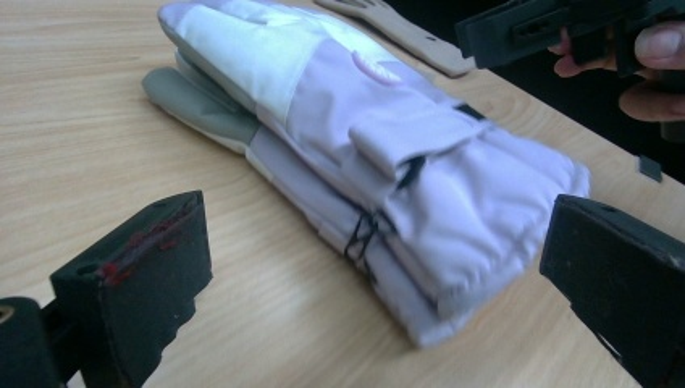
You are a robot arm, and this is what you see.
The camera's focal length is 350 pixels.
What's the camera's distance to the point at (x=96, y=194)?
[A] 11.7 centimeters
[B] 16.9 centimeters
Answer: B
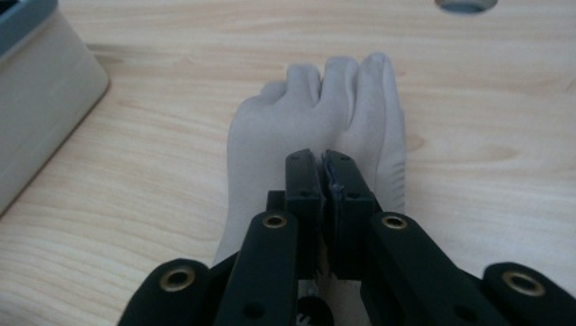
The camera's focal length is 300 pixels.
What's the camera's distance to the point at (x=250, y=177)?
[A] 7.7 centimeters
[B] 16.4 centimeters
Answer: B
